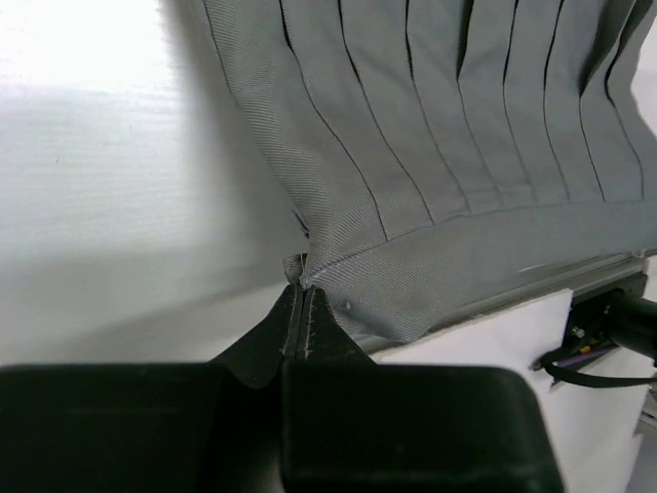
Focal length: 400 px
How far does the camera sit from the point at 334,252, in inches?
Approx. 6.5 inches.
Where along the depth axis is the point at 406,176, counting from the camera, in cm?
Approx. 23.2 centimetres.
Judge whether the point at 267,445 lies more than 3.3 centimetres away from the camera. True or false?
True.
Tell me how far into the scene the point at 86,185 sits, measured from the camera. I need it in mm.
Approx. 174 millimetres.
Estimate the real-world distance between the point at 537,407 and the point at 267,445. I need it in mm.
Approx. 40 millimetres.
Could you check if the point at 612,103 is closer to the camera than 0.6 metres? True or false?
True.
